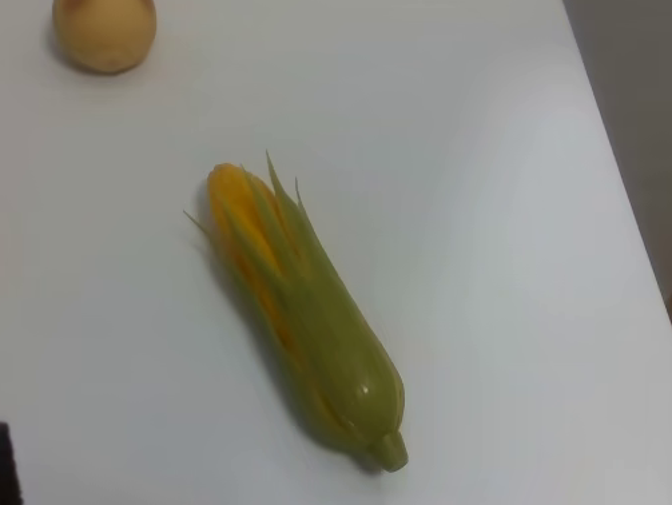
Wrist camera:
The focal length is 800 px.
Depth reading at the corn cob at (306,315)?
The corn cob at (306,315) sits about 38.2 cm away.
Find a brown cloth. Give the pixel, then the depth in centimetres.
No brown cloth in view, so I can't say.
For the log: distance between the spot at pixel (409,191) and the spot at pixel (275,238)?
Estimated: 11.5 cm.
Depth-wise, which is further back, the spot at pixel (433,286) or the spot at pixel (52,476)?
The more distant is the spot at pixel (433,286).
